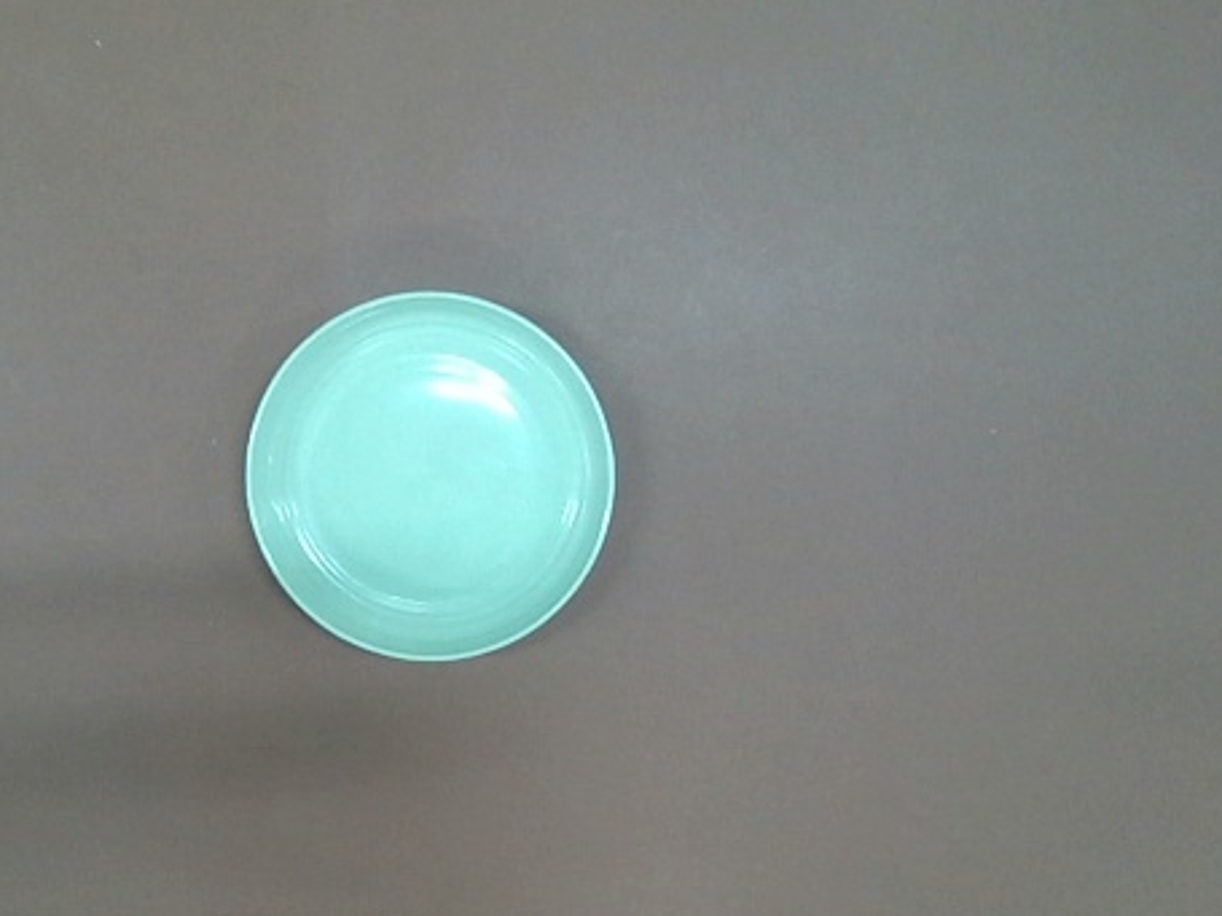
- the green plate physical width: 19.7 centimeters
